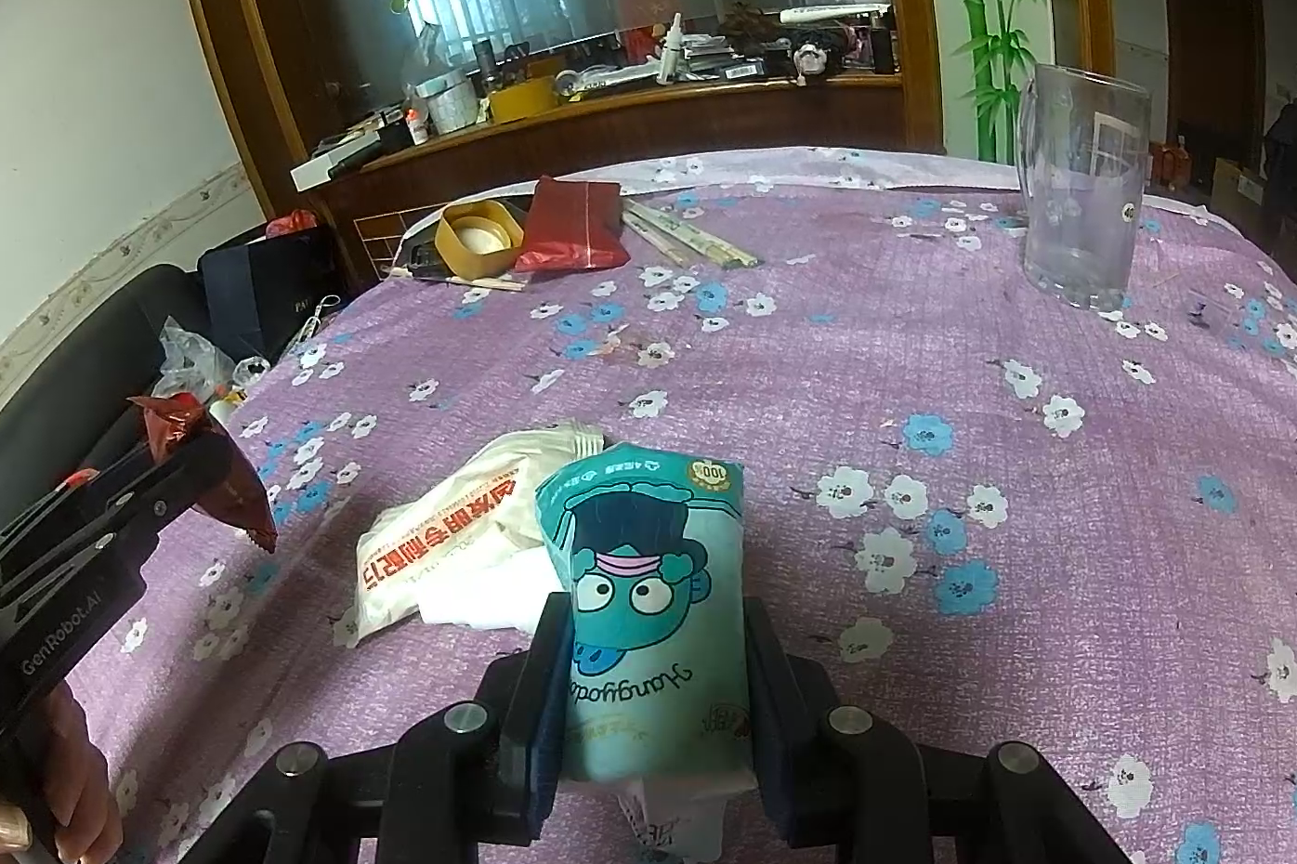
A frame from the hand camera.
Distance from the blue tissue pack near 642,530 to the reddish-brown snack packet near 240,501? Around 16.8 cm.
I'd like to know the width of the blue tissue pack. That'd be about 3.2 cm.
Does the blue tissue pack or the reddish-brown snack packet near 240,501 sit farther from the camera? The reddish-brown snack packet, by depth.
